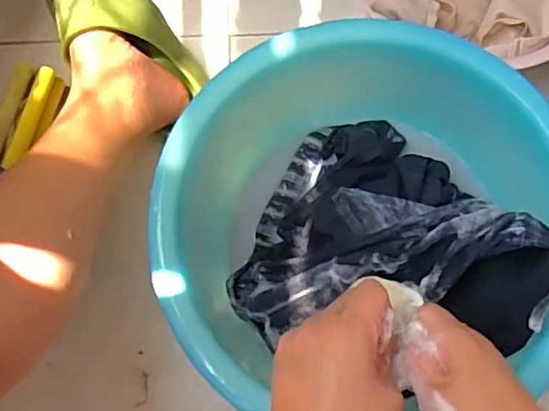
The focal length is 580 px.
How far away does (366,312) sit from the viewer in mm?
348

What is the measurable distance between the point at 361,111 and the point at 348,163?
75 millimetres

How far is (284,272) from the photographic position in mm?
513

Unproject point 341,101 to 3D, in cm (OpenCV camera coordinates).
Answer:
(7.3, -11.3, 63.1)

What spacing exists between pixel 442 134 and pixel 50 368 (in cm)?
46.5

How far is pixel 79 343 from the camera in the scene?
1.935 ft

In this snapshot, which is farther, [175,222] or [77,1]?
[77,1]

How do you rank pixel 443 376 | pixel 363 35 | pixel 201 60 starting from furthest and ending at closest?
1. pixel 201 60
2. pixel 363 35
3. pixel 443 376

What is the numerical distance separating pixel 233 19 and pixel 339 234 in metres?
0.345

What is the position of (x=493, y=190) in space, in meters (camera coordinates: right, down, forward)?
(0.223, -0.015, 0.580)

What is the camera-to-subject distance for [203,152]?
0.534 metres

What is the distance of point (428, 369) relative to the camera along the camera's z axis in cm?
33.5

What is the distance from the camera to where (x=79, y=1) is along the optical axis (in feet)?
1.966

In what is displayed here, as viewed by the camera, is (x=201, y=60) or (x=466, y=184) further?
(x=201, y=60)

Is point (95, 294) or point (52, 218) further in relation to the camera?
point (95, 294)

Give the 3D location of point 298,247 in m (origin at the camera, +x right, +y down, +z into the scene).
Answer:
(0.023, 0.039, 0.538)

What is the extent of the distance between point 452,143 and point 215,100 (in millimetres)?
256

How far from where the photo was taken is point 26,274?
0.424 m

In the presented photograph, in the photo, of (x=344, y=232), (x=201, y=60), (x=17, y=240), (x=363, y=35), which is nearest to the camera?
(x=17, y=240)

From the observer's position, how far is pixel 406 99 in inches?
24.30

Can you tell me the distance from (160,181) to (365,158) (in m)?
0.205

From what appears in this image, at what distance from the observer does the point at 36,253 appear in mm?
438

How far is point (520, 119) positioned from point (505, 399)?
0.306m
